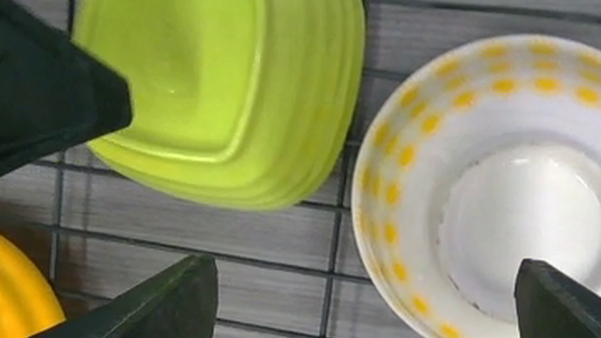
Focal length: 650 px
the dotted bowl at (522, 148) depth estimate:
17.9 centimetres.
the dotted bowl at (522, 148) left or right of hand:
Right.
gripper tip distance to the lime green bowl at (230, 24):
9.2 centimetres.
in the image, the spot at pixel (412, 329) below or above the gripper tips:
Below.
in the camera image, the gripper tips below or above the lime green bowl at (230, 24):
Below.
